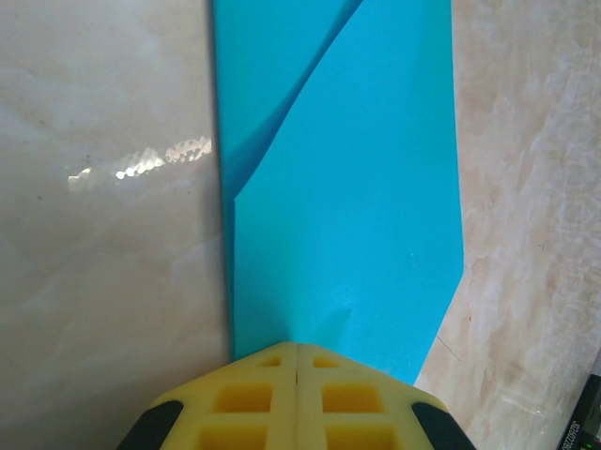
Depth to pixel x=542, y=371, please.
Answer: 260mm
Please determine how far apart pixel x=128, y=203 and pixel x=49, y=382 are.
Answer: 32mm
Depth to pixel x=183, y=71, please.
Answer: 69mm
What's the distance between pixel x=362, y=127 and pixel x=457, y=106?
Answer: 59mm
Is pixel x=128, y=203 nearer to the camera than pixel x=362, y=127, or the other way round?
Answer: pixel x=128, y=203
